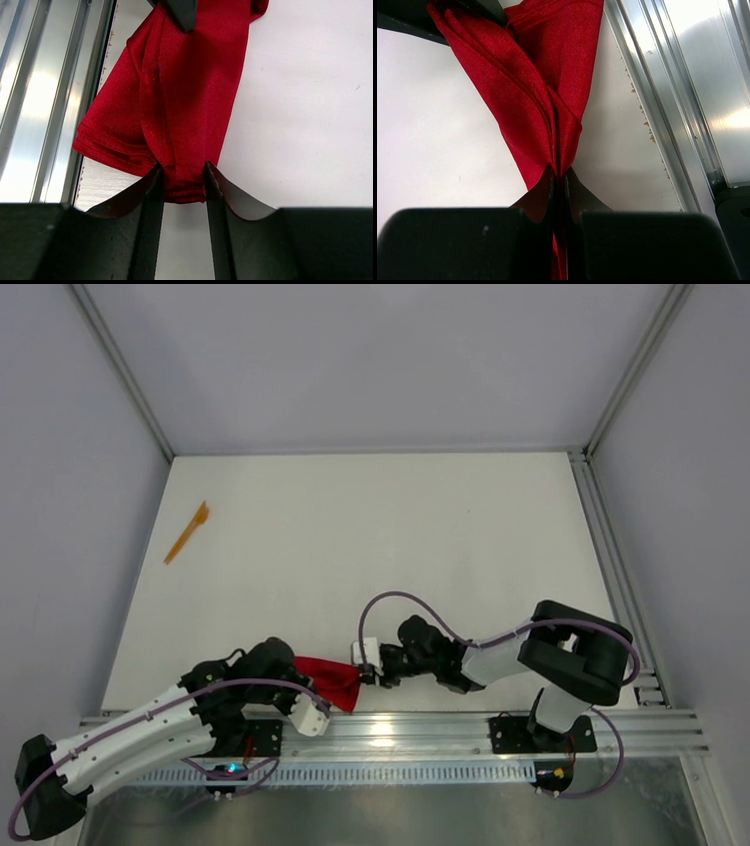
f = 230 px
**Question:** The napkin located at x=545, y=87 to the point at x=533, y=39, how far? (Unit: cm) Format: JSON
**Answer:** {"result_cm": 4}

**Question:** For this image, determine the depth of the napkin located at x=545, y=87. (Unit: cm) Format: JSON
**Answer:** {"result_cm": 13}

**Question:** I want to know how far the point at x=450, y=62 is from the camera. (Unit: cm) Format: JSON
**Answer:** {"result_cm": 20}

